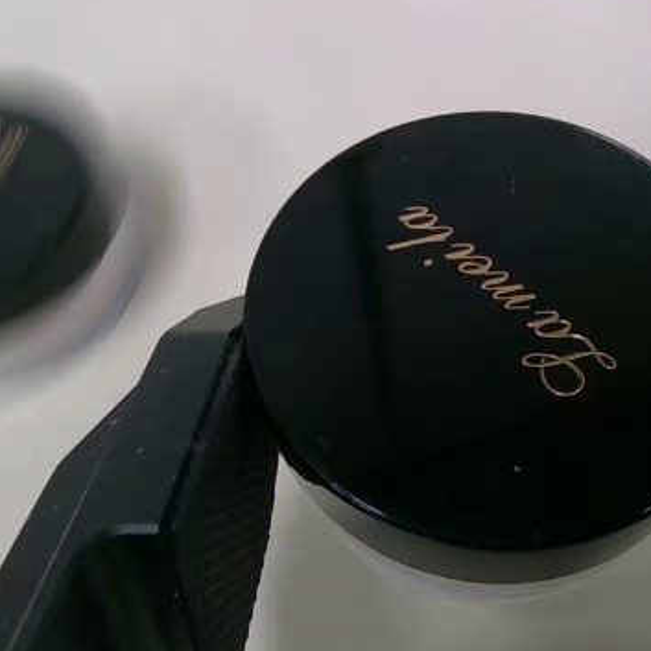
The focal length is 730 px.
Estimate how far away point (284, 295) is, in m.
0.075
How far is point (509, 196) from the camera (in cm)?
8.1
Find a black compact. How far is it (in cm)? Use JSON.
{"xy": [498, 345], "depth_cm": 7.2}
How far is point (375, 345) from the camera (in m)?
0.071
